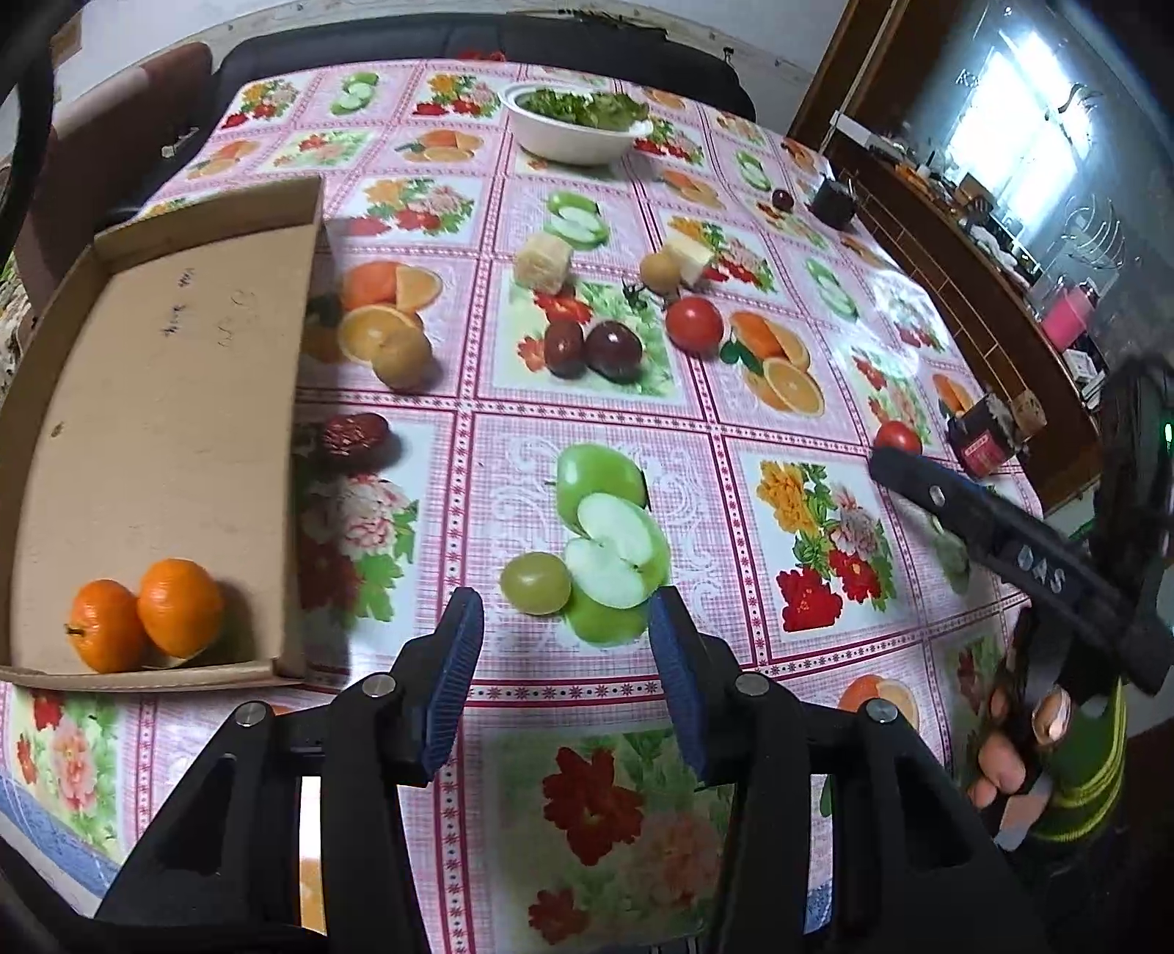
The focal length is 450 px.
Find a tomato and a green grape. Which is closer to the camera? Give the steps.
Tomato: at (694, 325), depth ≈ 23.1 cm
Green grape: at (536, 582), depth ≈ 15.0 cm
Comparison: 15.0 < 23.1
Answer: green grape
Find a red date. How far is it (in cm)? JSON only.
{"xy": [353, 435], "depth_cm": 16.2}
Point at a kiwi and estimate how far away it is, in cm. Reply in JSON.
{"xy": [402, 364], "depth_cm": 18.2}
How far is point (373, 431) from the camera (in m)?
0.17
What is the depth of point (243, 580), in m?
0.14
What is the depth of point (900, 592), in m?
0.20
